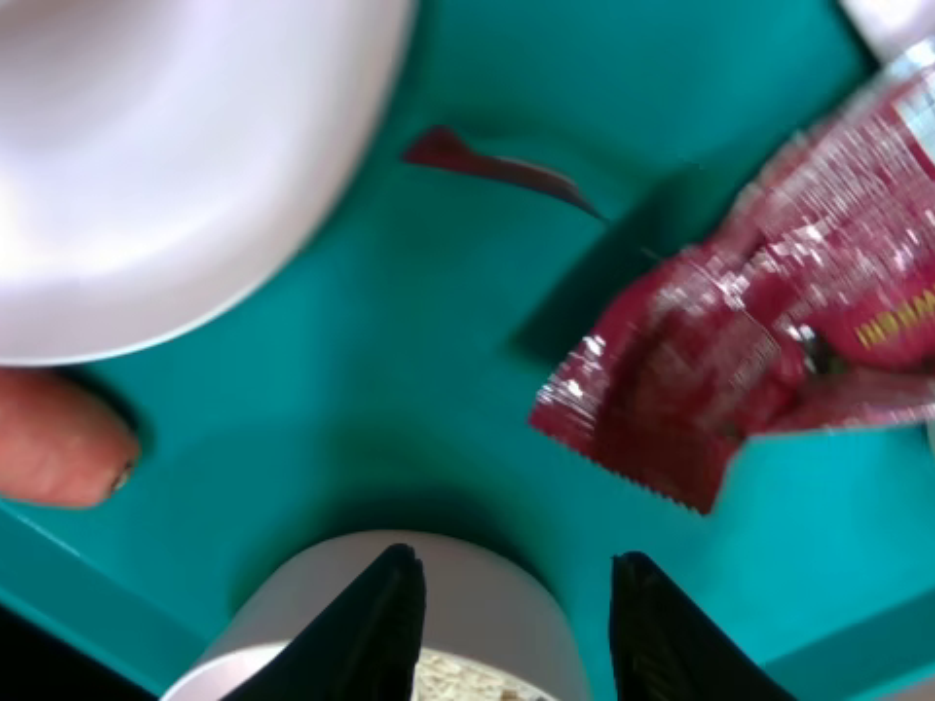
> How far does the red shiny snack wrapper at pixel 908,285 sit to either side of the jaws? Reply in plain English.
3.1 inches to the right.
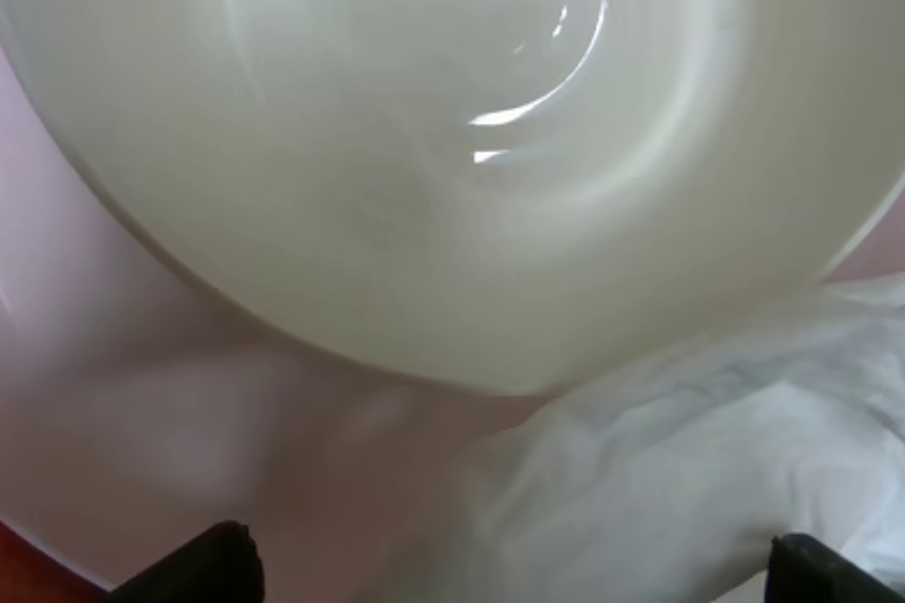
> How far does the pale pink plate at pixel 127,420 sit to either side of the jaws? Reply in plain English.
2.5 inches to the left.
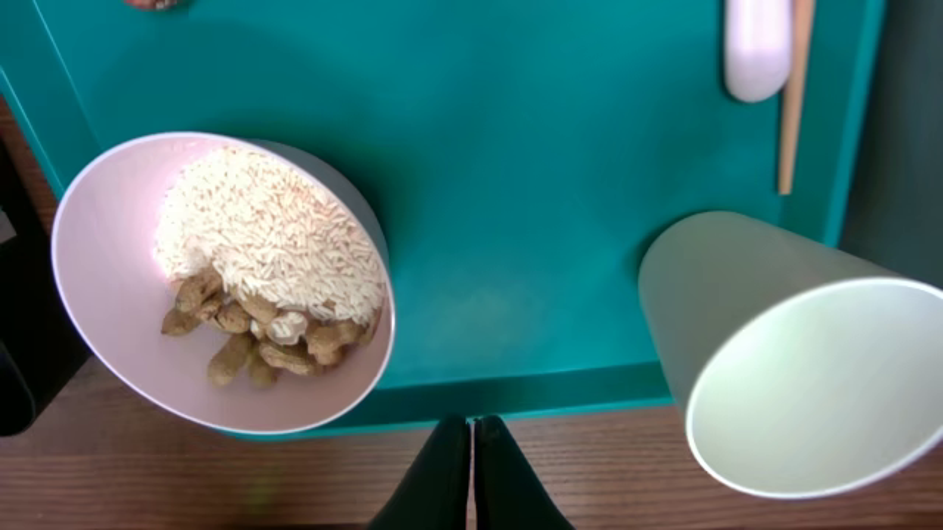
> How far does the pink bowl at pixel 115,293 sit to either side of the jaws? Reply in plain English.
5.4 inches to the left.
